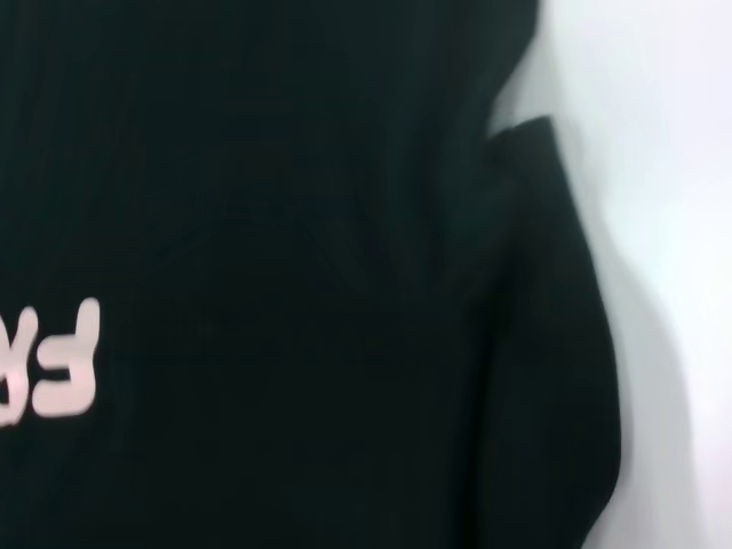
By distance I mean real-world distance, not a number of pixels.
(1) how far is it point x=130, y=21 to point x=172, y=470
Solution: Approximately 0.202 metres
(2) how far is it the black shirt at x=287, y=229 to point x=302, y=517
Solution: Approximately 0.102 metres
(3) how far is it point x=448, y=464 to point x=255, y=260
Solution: Approximately 0.105 metres
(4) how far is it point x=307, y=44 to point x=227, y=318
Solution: Approximately 0.112 metres
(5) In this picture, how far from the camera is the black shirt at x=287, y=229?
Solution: Approximately 0.259 metres
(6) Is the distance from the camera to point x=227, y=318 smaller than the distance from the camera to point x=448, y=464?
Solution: No
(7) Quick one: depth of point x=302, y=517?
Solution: Approximately 0.231 metres
